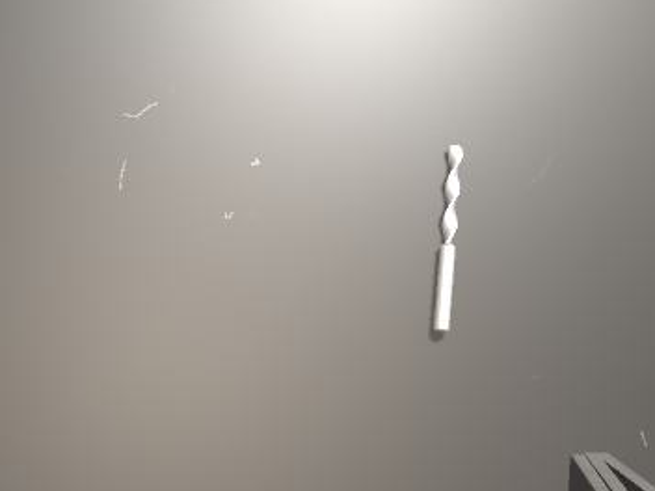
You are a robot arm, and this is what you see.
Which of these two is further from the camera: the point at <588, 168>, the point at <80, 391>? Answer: The point at <588, 168>
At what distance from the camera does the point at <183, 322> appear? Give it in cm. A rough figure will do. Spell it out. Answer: Twenty-four centimetres
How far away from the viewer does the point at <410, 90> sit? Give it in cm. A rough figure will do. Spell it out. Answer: Twenty-six centimetres
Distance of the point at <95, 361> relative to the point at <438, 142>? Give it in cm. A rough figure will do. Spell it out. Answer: Twelve centimetres
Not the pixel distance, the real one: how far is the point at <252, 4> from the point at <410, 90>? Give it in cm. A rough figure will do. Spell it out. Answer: Five centimetres
